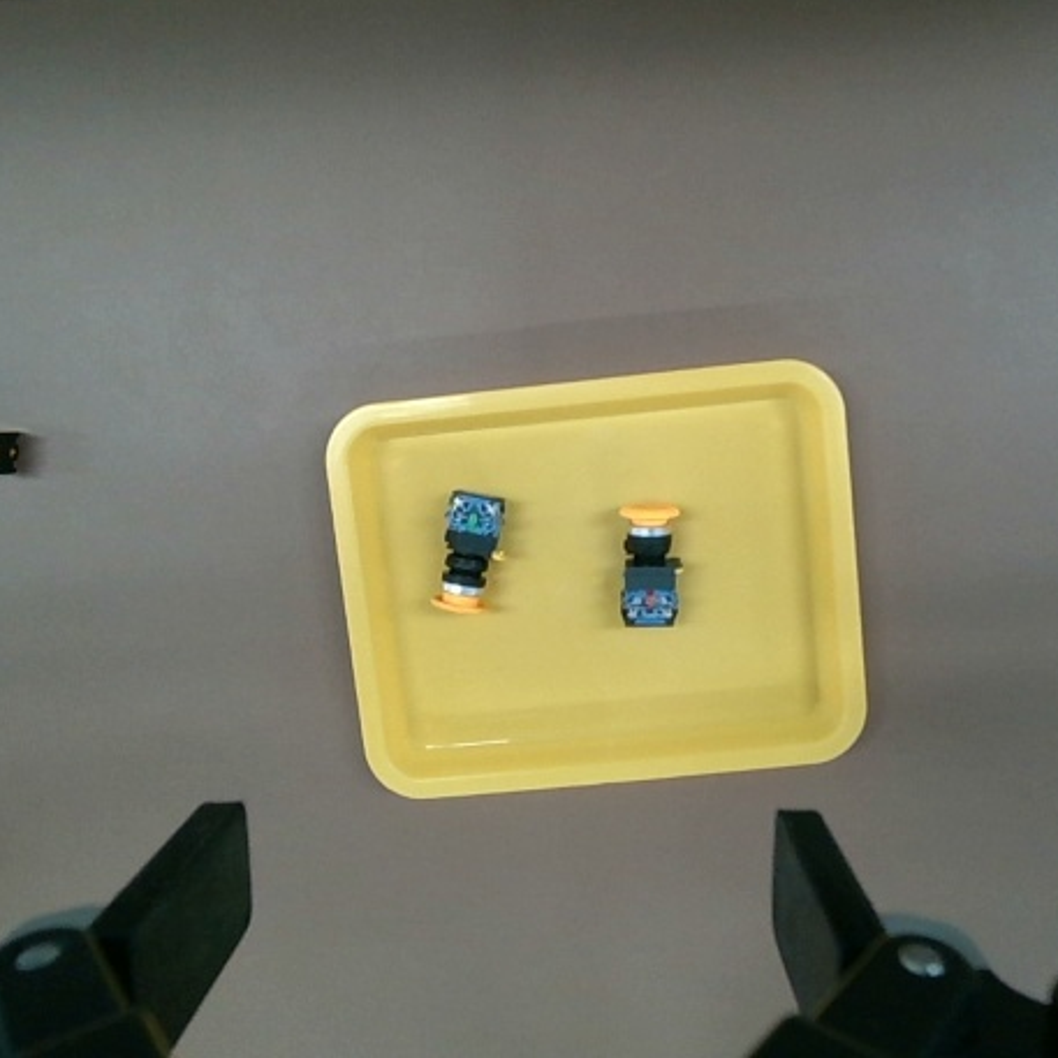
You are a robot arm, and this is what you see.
camera to the yellow tray distance pls
(A) 94 centimeters
(B) 62 centimeters
Answer: B
In the real world, how wide is the yellow tray?
(A) 33 centimeters
(B) 15 centimeters
Answer: A
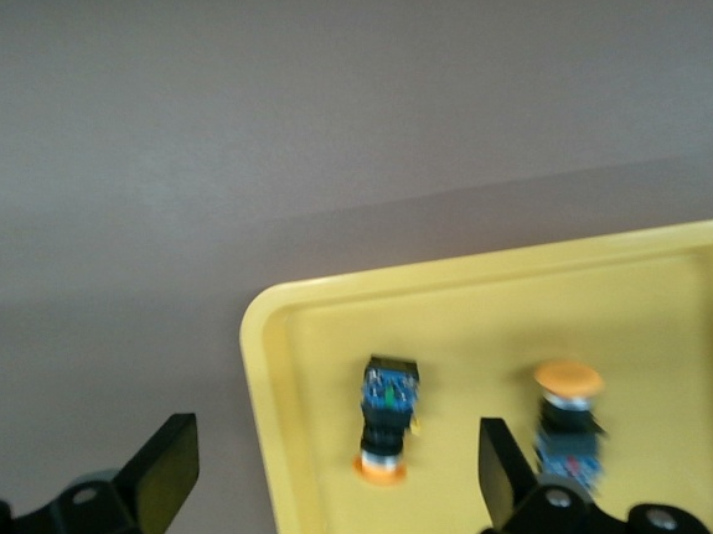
camera to the yellow tray distance pls
(A) 31 centimeters
(B) 68 centimeters
Answer: A
In the real world, how wide is the yellow-orange cap @ 568,379 (centimetres)? A rough figure will do.
Answer: 4 centimeters
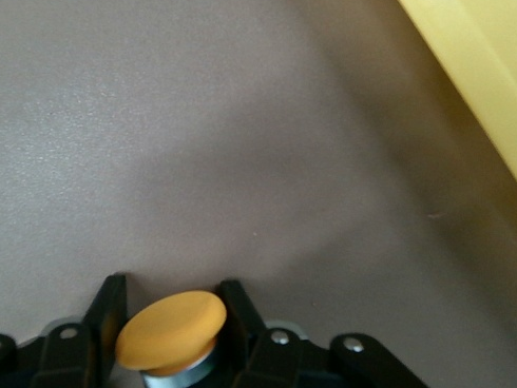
camera to the round yellow-orange cap distance pls
(A) 18 centimeters
(B) 26 centimeters
(C) 13 centimeters
Answer: C
